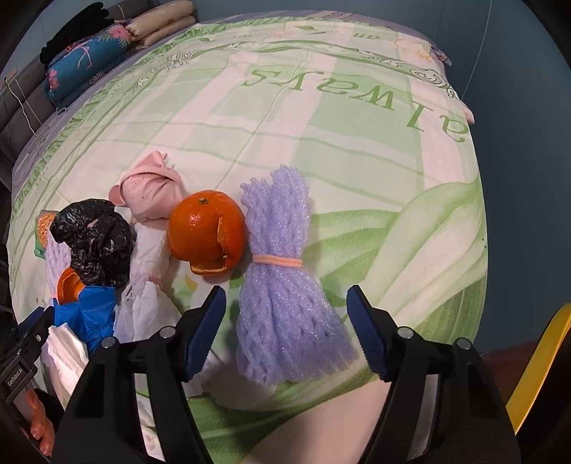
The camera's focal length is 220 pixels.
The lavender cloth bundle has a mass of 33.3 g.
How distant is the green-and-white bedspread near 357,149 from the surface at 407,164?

About 2 inches.

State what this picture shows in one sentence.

A robot gripper is held over a green-and-white bedspread with a lavender cloth, an orange round item and a jumble of crumpled fabric and plastic on it.

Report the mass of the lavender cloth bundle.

33.3 g

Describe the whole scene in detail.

A green-and-white patterned cover with lettering on it is spread over a bed-like surface, with a bundled lavender cloth, a round orange item and a pile of crumpled fabric and plastic lying on top. Black gripper fingers reach in from the bottom of the view. Cushions and folded items sit in the top left corner, and a curved yellow edge shows at the lower right.

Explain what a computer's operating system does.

An operating system manages a computer's hardware and lets other programs run on it.

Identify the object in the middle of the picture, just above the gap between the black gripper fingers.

It is a crinkled lavender cloth tied with a peach-coloured band.

